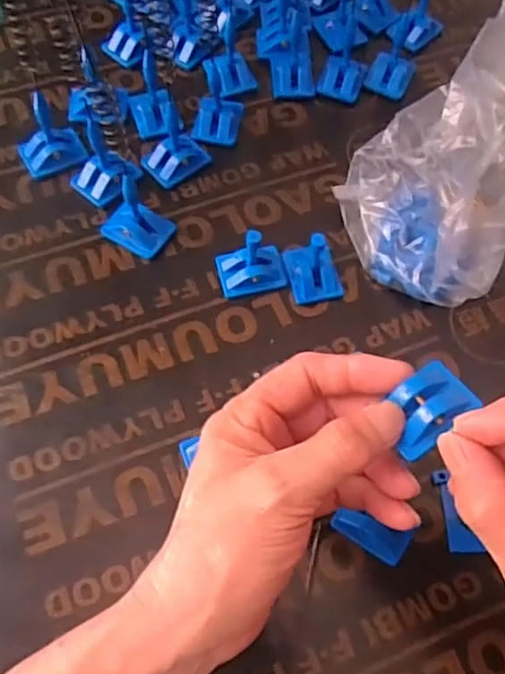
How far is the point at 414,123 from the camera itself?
0.438 m

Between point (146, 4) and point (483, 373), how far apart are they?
15.96 inches

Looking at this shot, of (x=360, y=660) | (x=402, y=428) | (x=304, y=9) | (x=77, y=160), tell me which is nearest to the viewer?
(x=402, y=428)

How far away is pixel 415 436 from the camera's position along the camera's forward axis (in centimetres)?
28.4

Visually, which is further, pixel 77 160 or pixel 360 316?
pixel 77 160

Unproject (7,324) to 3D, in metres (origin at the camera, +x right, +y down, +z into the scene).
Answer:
(-0.161, -0.008, 0.423)

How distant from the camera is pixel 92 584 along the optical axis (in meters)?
0.353

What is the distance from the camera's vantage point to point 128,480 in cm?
38.2

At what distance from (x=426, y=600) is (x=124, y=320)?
25.6 centimetres

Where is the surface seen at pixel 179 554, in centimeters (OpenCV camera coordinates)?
(-3.0, 8.9, 25.9)

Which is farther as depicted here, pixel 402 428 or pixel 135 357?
pixel 135 357

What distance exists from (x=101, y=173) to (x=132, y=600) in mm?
314

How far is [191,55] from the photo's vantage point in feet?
1.768

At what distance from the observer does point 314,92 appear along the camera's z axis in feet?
1.742

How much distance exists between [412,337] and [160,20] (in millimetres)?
341

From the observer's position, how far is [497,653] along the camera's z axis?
0.343 meters

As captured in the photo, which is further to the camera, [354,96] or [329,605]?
[354,96]

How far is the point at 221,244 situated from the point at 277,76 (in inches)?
6.65

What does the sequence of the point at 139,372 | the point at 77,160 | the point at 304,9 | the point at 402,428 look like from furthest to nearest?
the point at 304,9 > the point at 77,160 > the point at 139,372 > the point at 402,428

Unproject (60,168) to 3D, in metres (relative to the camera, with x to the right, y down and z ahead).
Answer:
(-0.144, -0.126, 0.487)

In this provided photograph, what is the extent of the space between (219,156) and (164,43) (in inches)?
4.69

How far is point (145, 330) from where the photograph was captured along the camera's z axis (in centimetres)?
42.5

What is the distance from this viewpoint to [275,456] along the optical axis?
27.3 centimetres
